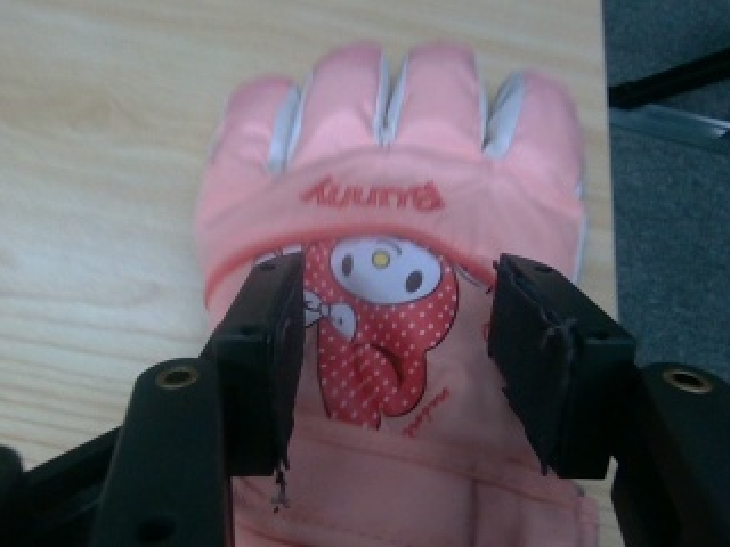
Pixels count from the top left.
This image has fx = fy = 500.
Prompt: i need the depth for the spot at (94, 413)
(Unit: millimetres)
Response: 130 mm

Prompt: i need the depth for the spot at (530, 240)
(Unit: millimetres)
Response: 104 mm

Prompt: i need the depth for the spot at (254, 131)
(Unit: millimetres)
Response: 123 mm

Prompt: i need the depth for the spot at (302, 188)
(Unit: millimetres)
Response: 106 mm

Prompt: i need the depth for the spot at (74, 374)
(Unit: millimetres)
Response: 133 mm

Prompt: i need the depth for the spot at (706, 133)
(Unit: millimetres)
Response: 1047 mm

